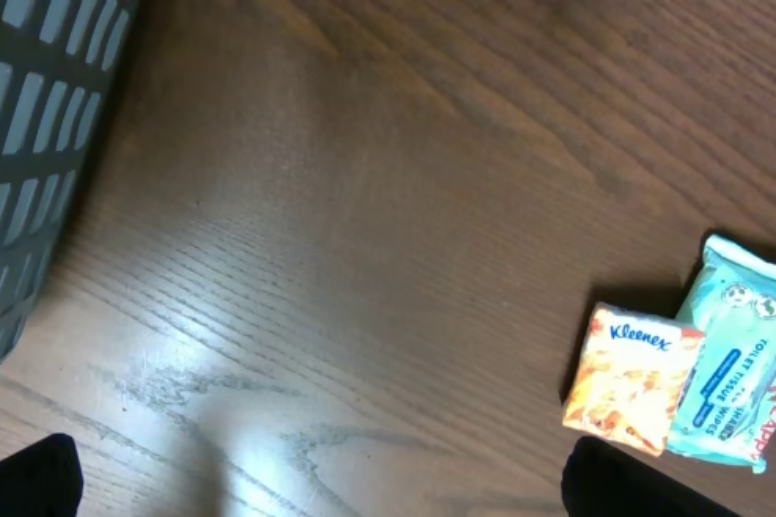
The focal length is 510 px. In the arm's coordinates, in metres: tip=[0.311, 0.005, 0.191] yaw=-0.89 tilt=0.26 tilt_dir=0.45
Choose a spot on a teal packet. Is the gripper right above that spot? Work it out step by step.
Teal packet: pixel (750, 305)
Where the gripper would land: (295, 272)
Error right in the image ≈ 0.253 m
Error up in the image ≈ -0.013 m
Image right, in the arm's axes = (cos(yaw), sin(yaw)) = (cos(-0.89), sin(-0.89)) = (0.629, -0.777)
Image up, in the arm's axes = (-sin(yaw), cos(yaw)) = (0.777, 0.629)
Move = error right × image right + error up × image up = 0.253 × (0.629, -0.777) + (-0.013) × (0.777, 0.629) = (0.149, -0.205) m
New position = tip + move = (0.311, 0.005) + (0.149, -0.205) = (0.460, -0.200) m
Distance to move = √(0.149² + (-0.205)²) = 0.253 m
Lined up (within 0.02 m)? 0.253 ≥ 0.02, so no
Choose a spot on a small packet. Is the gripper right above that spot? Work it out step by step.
Small packet: pixel (641, 348)
Where the gripper would land: (295, 272)
Error right in the image ≈ 0.192 m
Error up in the image ≈ -0.037 m
Image right, in the arm's axes = (cos(yaw), sin(yaw)) = (cos(-0.89), sin(-0.89)) = (0.629, -0.777)
Image up, in the arm's axes = (-sin(yaw), cos(yaw)) = (0.777, 0.629)
Move = error right × image right + error up × image up = 0.192 × (0.629, -0.777) + (-0.037) × (0.777, 0.629) = (0.092, -0.172) m
New position = tip + move = (0.311, 0.005) + (0.092, -0.172) = (0.403, -0.167) m
Distance to move = √(0.092² + (-0.172)²) = 0.195 m
Lined up (within 0.02 m)? 0.195 ≥ 0.02, so no
